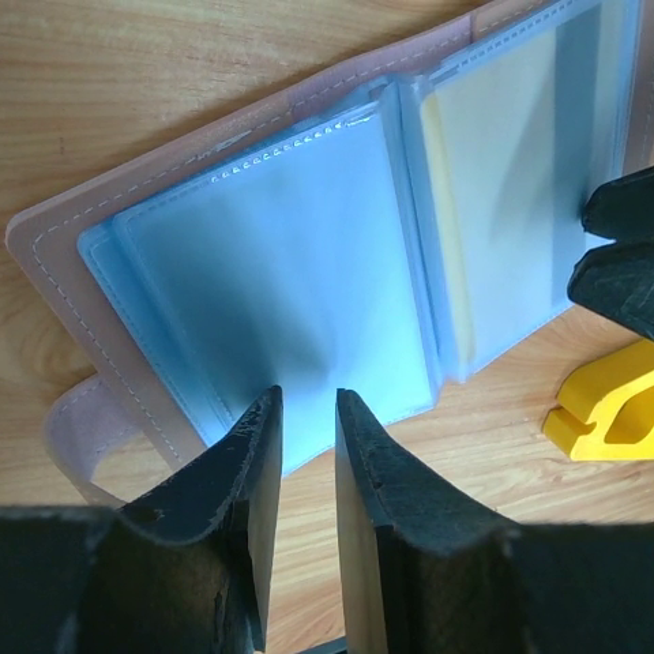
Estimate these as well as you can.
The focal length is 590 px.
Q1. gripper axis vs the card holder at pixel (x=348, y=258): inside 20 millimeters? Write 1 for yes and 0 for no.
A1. 0

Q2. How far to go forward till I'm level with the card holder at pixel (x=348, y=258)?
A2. 18 millimeters

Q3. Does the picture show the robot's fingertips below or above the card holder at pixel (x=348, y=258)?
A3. below

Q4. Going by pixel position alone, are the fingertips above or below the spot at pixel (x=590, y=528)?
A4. above

